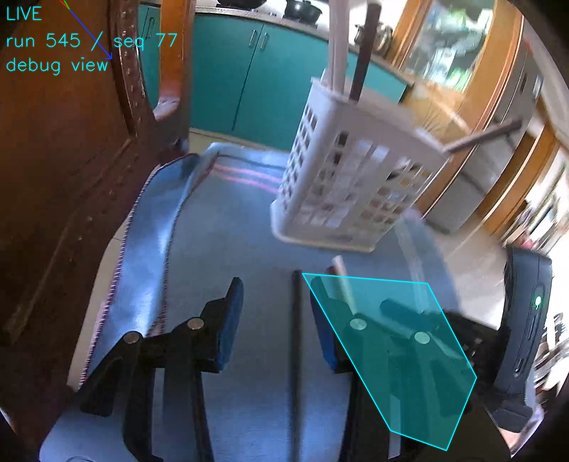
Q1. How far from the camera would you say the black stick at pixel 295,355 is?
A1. 15.3 cm

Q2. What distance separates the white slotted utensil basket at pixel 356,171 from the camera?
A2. 16.9 cm

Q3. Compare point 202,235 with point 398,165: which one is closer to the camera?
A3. point 398,165

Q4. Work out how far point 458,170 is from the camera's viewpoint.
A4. 57.8 cm

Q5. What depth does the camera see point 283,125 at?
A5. 116.2 cm

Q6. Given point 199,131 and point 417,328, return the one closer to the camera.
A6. point 417,328

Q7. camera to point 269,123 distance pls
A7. 115.6 cm

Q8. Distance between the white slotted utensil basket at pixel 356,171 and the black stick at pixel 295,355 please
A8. 15.9 cm

